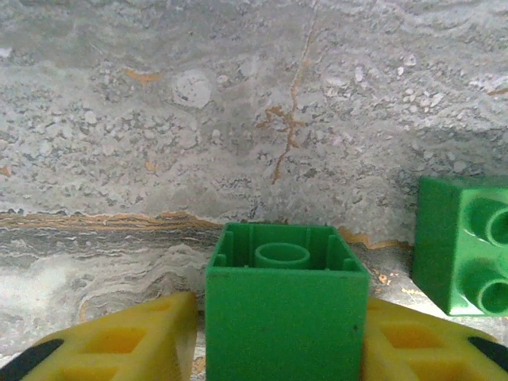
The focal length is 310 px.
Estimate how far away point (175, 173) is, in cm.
8.8
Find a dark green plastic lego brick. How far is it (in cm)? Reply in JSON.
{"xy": [288, 286], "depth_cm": 6.1}
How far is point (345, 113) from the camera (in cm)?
8.4
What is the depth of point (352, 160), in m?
0.086
